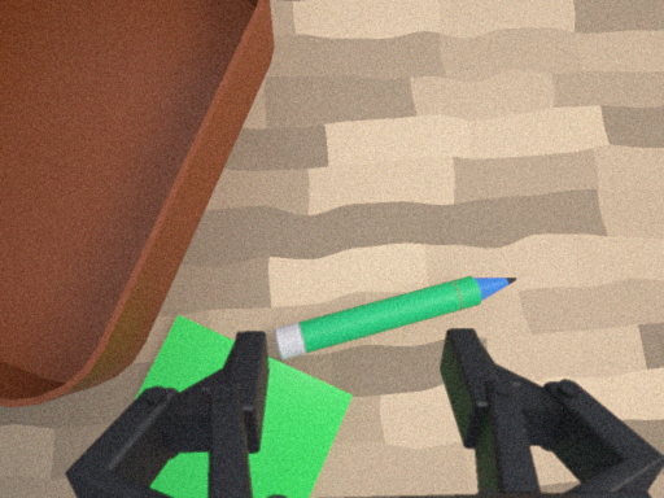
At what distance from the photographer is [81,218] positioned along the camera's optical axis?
256 mm

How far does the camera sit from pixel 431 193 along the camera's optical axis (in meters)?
0.275

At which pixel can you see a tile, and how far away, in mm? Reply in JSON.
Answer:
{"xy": [288, 422], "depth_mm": 244}

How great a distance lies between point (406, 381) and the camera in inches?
10.08

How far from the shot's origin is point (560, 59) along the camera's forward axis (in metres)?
0.295

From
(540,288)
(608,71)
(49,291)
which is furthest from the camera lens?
(608,71)

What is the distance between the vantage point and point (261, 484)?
0.239 meters

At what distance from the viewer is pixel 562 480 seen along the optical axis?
25.3 centimetres

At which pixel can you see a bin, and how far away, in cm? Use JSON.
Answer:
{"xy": [109, 170], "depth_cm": 26.1}

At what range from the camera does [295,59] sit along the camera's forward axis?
0.283m

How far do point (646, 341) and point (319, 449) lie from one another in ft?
0.664

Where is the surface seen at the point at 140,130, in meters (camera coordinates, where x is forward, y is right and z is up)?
(0.266, -0.113, 0.070)

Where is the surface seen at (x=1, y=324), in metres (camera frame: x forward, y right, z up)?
(0.244, -0.179, -0.041)

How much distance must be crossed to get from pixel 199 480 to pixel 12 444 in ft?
0.330

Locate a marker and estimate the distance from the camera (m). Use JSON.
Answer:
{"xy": [385, 314], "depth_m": 0.244}

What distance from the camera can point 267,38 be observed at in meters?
0.257

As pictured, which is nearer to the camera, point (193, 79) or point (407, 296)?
point (407, 296)

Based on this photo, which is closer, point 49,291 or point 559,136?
point 49,291

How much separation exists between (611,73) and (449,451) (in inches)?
10.26

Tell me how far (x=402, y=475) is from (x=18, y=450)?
0.672 ft
